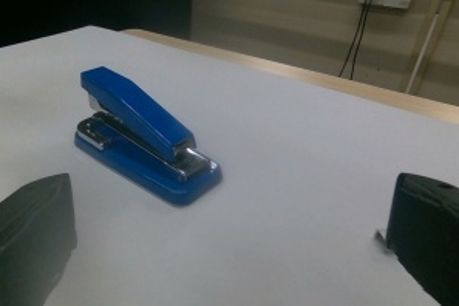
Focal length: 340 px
### Do you know how wide the blue stapler is? Reply in plain English.
Best guess: 5.8 centimeters.

### What's the depth to the blue stapler? Reply in plain English.
The blue stapler sits about 25.8 centimeters away.

